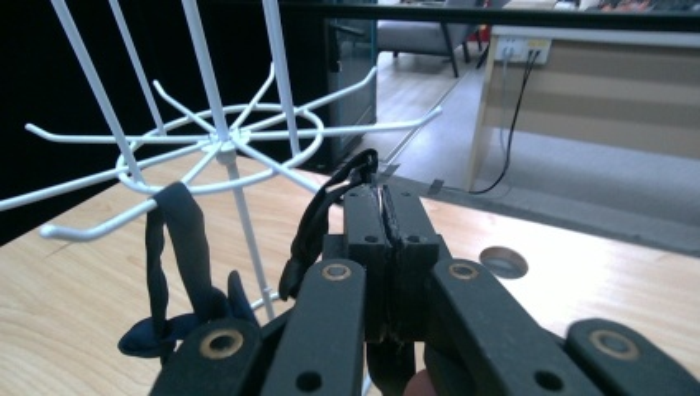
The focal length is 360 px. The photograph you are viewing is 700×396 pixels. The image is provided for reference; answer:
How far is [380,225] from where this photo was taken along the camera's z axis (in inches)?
3.45

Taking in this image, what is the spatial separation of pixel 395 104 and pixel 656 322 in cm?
238.3

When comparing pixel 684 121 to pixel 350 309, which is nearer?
pixel 350 309

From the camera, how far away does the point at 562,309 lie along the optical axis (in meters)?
0.331

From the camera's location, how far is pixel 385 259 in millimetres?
82

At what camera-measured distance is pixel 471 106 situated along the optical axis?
97.92 inches

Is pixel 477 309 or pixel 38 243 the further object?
pixel 38 243

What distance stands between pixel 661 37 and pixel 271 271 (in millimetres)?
1328

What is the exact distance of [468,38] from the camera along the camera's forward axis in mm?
3349

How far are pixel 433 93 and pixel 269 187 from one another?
97.86 inches

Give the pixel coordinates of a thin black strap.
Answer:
(312, 231)

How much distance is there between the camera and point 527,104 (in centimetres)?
131.2

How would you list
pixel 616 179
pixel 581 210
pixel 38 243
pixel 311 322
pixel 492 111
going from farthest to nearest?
1. pixel 616 179
2. pixel 581 210
3. pixel 492 111
4. pixel 38 243
5. pixel 311 322

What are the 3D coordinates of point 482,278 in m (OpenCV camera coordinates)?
(0.026, 0.015, 0.069)

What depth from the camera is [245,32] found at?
1.301 meters

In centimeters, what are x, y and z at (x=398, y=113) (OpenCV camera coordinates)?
(33.7, -57.7, 244.9)

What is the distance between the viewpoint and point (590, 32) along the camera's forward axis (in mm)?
1114

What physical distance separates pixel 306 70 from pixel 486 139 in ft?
2.693
